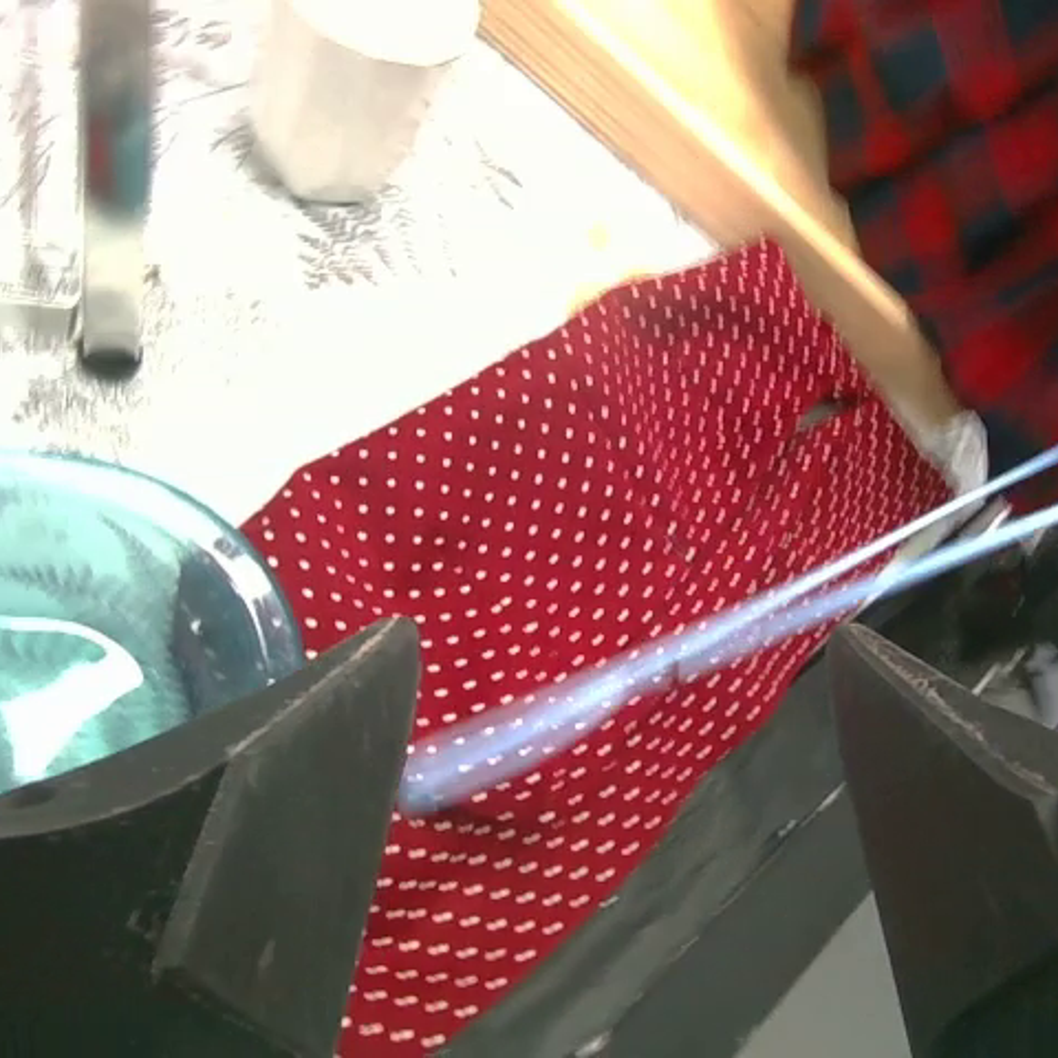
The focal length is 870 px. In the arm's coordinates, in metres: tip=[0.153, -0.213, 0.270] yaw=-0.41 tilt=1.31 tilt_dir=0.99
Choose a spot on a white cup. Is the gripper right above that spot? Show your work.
White cup: at (349, 71)
Spot straight below the gripper: (297, 780)
Offset right in the image: about -0.042 m, ignoring height (the point only appears right of the landing spot because of the viewpoint)
Offset up in the image: about 0.261 m
Image right, in the arm's axes = (cos(yaw), sin(yaw)) = (cos(-0.41), sin(-0.41)) = (0.917, -0.399)
Image up, in the arm's axes = (-sin(yaw), cos(yaw)) = (0.399, 0.917)
Move = offset right * image right + offset up * image up = -0.042 * (0.917, -0.399) + 0.261 * (0.399, 0.917) = (0.066, 0.256) m
New position = tip + move = (0.153, -0.213) + (0.066, 0.256) = (0.219, 0.043) m
Distance to move = sqrt(0.066^2 + 0.256^2) = 0.264 m
Lined up (within 0.02 m)? 0.264 >= 0.02, so no
